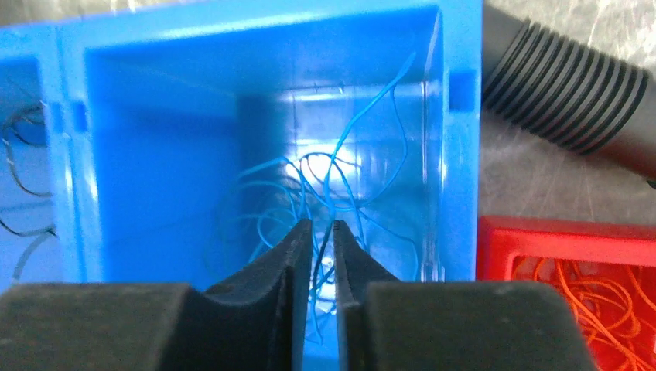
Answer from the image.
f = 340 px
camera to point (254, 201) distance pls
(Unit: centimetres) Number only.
23.4

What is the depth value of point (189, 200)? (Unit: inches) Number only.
7.2

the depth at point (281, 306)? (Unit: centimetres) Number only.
7.2

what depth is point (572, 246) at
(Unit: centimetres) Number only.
12.5

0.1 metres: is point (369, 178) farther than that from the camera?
Yes

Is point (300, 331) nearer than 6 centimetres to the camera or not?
No

